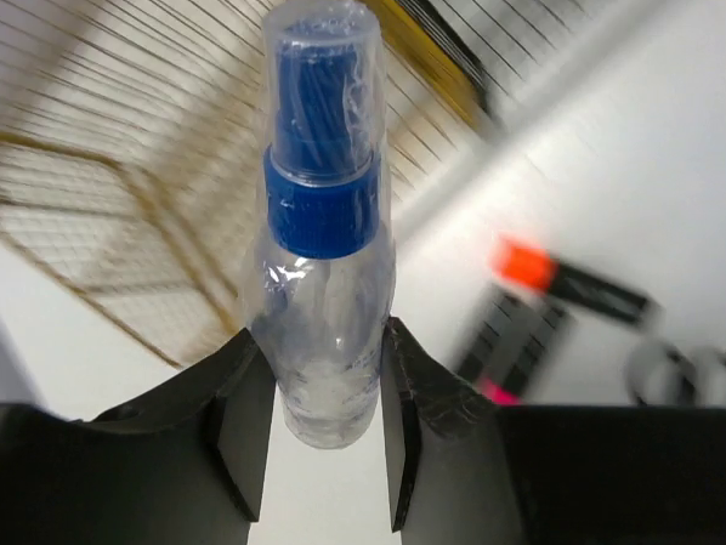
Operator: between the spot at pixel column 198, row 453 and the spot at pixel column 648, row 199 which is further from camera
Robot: the spot at pixel column 648, row 199
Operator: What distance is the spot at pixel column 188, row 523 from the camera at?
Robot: around 69 millimetres
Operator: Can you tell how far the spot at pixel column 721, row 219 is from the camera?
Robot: around 313 millimetres
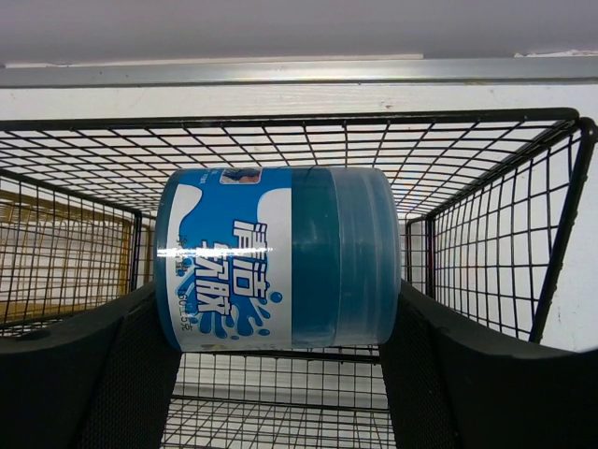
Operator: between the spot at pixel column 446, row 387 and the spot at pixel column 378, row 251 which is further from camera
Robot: the spot at pixel column 378, row 251
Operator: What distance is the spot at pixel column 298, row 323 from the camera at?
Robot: around 98 millimetres
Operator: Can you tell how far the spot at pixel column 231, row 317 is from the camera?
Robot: around 95 millimetres
